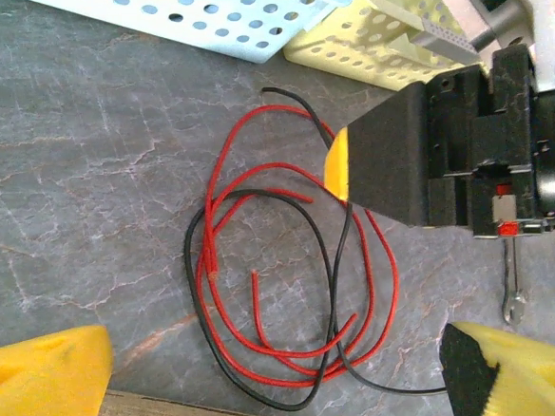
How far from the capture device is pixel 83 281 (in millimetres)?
169

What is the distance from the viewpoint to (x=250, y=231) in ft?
0.750

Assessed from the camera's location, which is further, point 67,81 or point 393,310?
point 393,310

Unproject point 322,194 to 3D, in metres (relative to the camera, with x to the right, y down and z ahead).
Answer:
(0.033, -0.010, 0.273)

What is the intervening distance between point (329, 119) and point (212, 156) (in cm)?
11.6

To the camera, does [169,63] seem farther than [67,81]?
Yes

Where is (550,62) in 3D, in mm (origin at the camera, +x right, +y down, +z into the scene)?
(101, -54, 139)

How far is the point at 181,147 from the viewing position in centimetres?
21.5

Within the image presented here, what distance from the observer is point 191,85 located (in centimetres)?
23.1

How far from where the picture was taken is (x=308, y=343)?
0.232 meters

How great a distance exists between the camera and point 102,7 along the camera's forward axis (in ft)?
0.631

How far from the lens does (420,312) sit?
302 millimetres

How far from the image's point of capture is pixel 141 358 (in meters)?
0.174

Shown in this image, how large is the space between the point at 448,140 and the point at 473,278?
26.4 cm

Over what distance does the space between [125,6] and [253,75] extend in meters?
0.095

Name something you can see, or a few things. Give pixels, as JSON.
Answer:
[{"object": "cables", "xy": [256, 309]}]

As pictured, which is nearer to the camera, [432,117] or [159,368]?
[432,117]

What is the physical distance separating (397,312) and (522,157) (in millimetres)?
191
